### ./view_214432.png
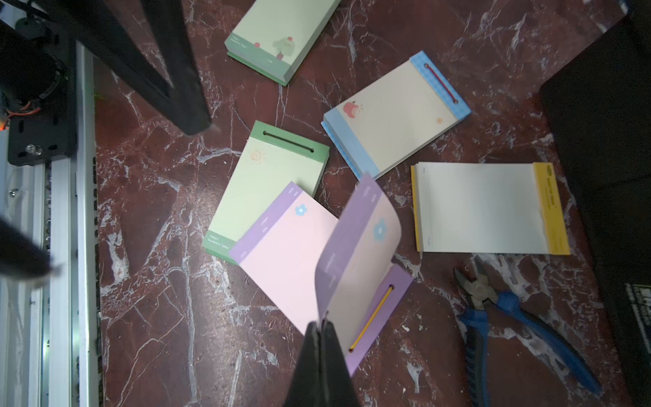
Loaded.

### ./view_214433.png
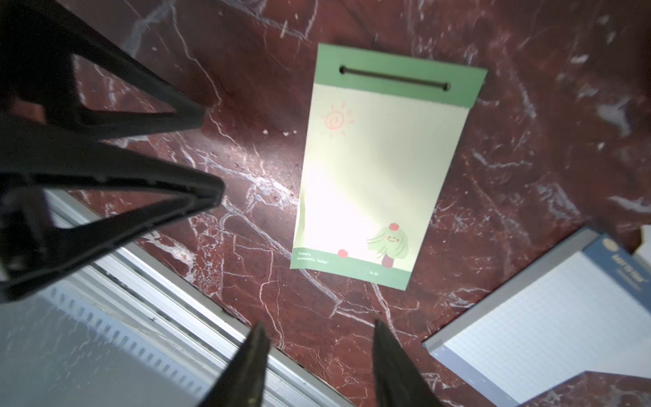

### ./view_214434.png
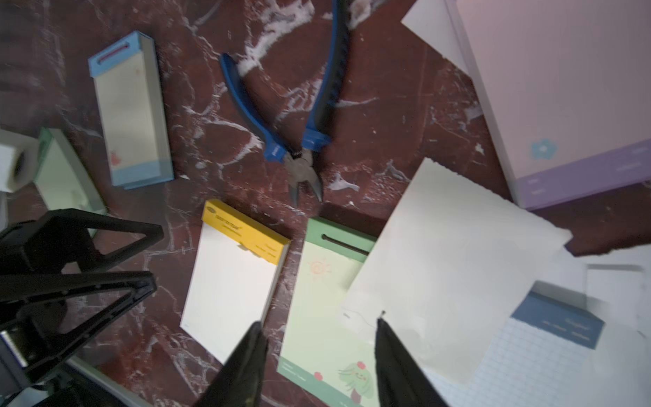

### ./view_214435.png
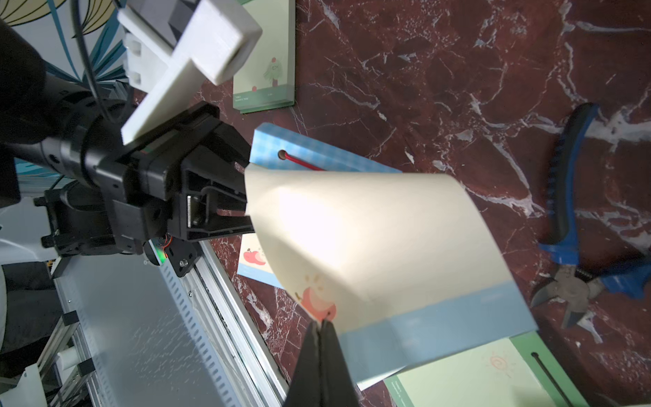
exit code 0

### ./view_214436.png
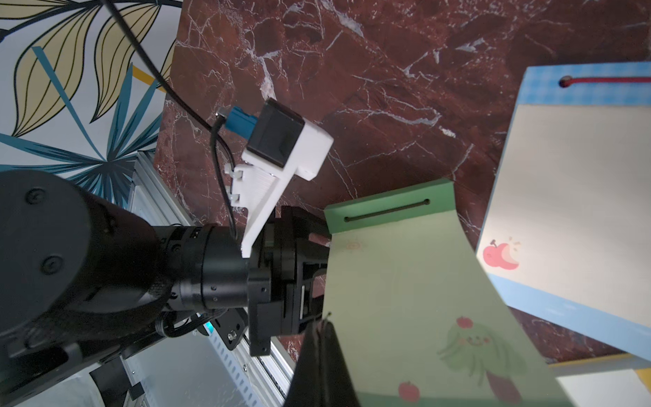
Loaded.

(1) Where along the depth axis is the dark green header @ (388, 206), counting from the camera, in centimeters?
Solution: 17.8 cm
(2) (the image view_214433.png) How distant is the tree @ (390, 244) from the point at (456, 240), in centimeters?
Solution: 5.3 cm
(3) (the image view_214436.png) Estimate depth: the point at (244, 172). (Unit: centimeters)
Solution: 14.1 cm
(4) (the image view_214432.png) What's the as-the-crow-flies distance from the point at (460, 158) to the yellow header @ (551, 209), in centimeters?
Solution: 10.0 cm
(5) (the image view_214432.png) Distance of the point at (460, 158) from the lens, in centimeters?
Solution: 28.2 cm
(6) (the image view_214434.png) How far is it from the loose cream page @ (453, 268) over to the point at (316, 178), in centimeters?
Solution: 11.2 cm
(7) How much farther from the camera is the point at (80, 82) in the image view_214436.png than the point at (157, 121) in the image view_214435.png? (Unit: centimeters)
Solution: 21.9 cm
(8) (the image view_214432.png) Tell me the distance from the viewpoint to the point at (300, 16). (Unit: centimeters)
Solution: 29.9 cm
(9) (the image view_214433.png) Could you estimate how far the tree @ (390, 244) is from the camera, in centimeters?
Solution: 17.5 cm
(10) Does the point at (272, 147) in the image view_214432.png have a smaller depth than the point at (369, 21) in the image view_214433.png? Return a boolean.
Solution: False
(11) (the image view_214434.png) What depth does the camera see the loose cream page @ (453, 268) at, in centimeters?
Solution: 16.1 cm
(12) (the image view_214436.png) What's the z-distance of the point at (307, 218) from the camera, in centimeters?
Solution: 19.9 cm
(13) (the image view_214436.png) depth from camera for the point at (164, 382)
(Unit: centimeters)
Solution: 52.6 cm
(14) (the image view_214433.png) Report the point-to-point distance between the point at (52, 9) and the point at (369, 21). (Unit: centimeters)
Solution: 15.3 cm
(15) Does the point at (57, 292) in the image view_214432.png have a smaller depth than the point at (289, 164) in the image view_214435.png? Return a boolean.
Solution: False
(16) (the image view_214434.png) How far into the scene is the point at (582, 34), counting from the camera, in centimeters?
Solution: 12.8 cm
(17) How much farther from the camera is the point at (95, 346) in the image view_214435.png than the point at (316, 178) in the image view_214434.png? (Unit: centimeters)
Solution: 36.8 cm
